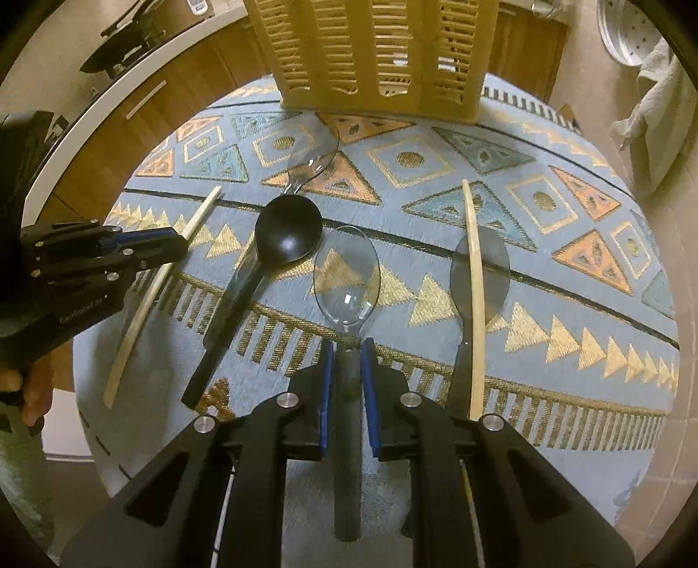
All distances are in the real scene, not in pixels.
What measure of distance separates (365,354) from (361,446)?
0.163ft

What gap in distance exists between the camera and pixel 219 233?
172 mm

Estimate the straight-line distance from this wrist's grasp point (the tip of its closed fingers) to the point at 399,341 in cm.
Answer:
2.6

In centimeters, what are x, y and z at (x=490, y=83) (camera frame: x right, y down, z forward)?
(15.9, -22.7, 20.6)

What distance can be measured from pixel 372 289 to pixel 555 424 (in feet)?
0.442

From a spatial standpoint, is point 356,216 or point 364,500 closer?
point 364,500

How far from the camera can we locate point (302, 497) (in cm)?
10.9

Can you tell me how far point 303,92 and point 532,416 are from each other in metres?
0.295

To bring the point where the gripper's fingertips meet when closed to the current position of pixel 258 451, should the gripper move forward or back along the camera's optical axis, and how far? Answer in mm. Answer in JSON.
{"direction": "back", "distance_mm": 71}

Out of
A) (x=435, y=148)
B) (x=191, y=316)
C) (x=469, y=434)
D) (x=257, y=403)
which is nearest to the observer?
(x=469, y=434)

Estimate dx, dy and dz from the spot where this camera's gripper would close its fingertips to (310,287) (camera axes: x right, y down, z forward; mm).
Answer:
(-22, -35, 19)

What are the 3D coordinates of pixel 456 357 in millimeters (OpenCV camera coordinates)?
(55, 37, 125)

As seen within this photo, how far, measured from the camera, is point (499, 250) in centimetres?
14.1

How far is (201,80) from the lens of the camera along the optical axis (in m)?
0.505

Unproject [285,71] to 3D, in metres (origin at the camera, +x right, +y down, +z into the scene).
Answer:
(-0.057, -0.189, 0.177)

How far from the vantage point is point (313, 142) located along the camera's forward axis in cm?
19.1

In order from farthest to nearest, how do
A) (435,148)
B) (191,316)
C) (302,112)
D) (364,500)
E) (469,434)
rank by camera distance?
(302,112)
(435,148)
(191,316)
(364,500)
(469,434)

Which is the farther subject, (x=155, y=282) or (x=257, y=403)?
(x=155, y=282)

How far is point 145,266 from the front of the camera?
130 millimetres

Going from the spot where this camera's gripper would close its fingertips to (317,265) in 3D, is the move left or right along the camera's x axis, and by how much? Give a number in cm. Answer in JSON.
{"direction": "left", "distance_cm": 1.9}

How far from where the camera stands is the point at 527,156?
16.4cm

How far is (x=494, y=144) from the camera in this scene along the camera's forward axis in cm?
17.1

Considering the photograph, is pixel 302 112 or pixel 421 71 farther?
pixel 302 112

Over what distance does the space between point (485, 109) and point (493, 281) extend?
7.02 inches

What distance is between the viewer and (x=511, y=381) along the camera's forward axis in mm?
116

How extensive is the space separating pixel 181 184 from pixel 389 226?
19.4cm

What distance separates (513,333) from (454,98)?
17.9 cm
